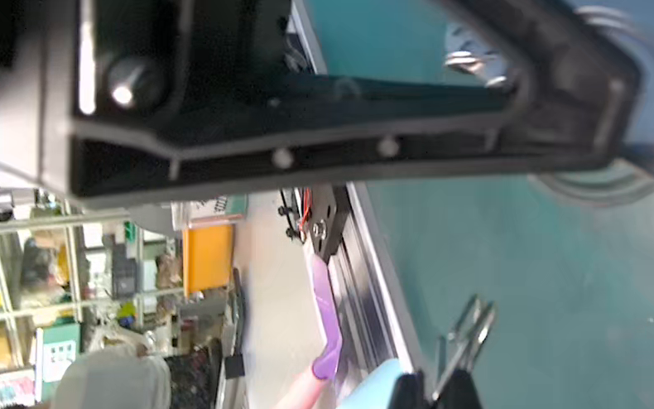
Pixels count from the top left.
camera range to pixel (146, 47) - 7 cm
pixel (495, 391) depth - 23 cm
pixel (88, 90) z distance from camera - 7 cm
